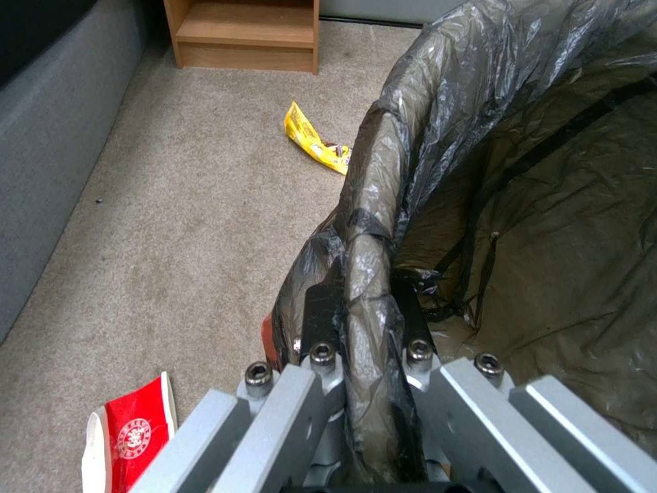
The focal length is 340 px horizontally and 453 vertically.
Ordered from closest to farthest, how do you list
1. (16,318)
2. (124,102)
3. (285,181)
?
(16,318) < (285,181) < (124,102)

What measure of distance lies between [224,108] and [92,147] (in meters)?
0.269

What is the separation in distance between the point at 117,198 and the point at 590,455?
0.693 meters

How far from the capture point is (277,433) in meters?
0.077

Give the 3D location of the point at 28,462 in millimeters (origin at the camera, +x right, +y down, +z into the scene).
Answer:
(-341, 184, 377)

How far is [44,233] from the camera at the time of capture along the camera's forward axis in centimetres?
50.6

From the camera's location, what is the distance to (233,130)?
72.5 centimetres

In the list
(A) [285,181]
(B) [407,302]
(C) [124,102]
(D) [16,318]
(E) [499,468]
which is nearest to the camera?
(E) [499,468]

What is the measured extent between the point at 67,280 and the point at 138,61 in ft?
1.707

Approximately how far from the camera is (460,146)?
0.459 feet

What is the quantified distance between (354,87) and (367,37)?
9.09 inches

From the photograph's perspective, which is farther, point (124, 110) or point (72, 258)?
point (124, 110)

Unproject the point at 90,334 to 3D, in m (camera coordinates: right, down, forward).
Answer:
(-0.331, 0.091, 0.462)

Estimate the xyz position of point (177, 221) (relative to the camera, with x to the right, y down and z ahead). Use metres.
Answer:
(-0.262, -0.034, 0.580)

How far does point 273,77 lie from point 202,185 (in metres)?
0.339

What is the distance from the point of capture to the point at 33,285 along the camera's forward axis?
19.27 inches

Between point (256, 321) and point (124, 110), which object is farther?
point (124, 110)

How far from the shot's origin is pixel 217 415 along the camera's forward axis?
0.083 m

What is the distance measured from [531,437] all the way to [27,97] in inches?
25.28

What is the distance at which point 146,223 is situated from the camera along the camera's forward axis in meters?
0.573

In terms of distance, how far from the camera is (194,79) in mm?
825

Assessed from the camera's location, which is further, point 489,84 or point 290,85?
point 290,85

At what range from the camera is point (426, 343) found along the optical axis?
0.347ft
